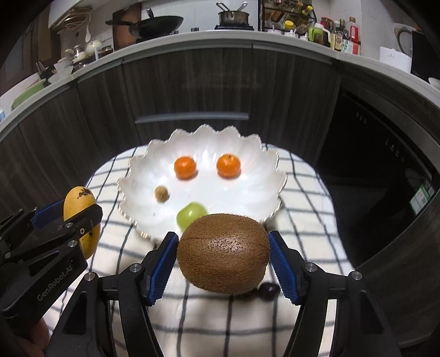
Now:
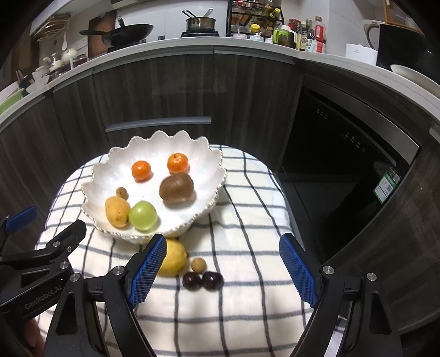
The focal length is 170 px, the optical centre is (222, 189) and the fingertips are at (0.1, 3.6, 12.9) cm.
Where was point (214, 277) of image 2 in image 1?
[273, 288]
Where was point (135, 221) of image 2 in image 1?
[185, 225]
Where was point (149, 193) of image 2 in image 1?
[195, 192]
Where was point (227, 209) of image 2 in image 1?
[281, 214]
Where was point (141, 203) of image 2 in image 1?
[192, 204]
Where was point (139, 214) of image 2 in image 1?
[190, 218]
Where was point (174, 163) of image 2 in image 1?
[225, 162]
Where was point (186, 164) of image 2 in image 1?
[239, 164]
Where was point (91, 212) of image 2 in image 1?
[130, 212]
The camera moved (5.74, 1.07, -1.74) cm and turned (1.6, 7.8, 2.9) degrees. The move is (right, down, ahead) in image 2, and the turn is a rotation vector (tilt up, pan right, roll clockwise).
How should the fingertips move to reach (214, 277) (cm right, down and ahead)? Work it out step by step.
In image 1: (273, 288)
Lens distortion: too large to triangulate
Depth by eye ≈ 20.5 cm
Right of the camera ≈ -1.1 cm
Down from the camera ≈ 11.8 cm
From the fingertips = (right, down, depth) - fingertips = (-1.1, 11.8, 20.5) - (0.1, 3.6, 12.9) = (-1.2, 8.2, 7.6) cm
Is that point where the fingertips would close? no
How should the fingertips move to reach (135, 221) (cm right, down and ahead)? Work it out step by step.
In image 1: (185, 225)
Lens distortion: too large to triangulate
Depth by eye ≈ 24.1 cm
Right of the camera ≈ -13.8 cm
Down from the camera ≈ 5.2 cm
From the fingertips = (right, down, depth) - fingertips = (-13.8, 5.2, 24.1) - (0.1, 3.6, 12.9) = (-13.9, 1.6, 11.2) cm
Is that point where the fingertips would close? no
